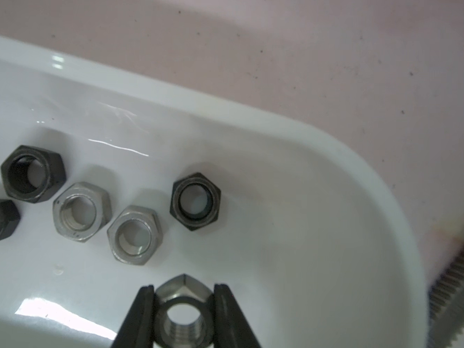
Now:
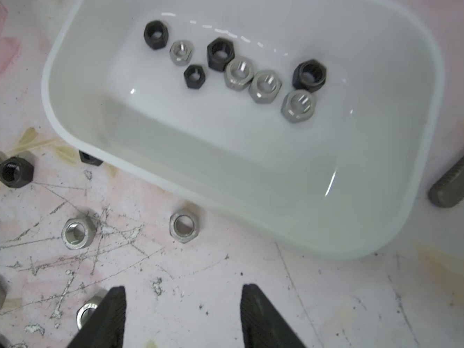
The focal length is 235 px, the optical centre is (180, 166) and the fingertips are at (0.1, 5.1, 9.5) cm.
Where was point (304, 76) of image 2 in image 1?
[187, 199]
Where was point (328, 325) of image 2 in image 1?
out of view
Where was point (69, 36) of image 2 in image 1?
out of view
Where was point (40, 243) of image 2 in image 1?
out of view
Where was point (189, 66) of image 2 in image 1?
out of view
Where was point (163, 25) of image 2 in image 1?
out of view
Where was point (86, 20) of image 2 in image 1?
out of view
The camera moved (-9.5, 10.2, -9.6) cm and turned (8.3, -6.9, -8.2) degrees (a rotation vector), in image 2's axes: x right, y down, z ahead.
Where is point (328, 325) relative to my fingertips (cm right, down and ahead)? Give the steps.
Match in image 1: out of view, so can't triangulate
Depth ≈ 18.4 cm
Right of the camera ≈ 11.6 cm
Down from the camera ≈ 11.7 cm
From the fingertips = (right, down, depth) − fingertips = (11.6, 11.7, 18.4) − (0.1, 5.1, 9.5) = (11.5, 6.6, 8.9) cm
Is that point where the fingertips would close? no
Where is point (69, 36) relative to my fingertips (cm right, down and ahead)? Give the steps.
Match in image 1: out of view, so can't triangulate
Depth ≈ 17.5 cm
Right of the camera ≈ -8.4 cm
Down from the camera ≈ -9.1 cm
From the fingertips = (right, down, depth) − fingertips = (-8.4, -9.1, 17.5) − (0.1, 5.1, 9.5) = (-8.5, -14.2, 8.0) cm
Is that point where the fingertips would close? no
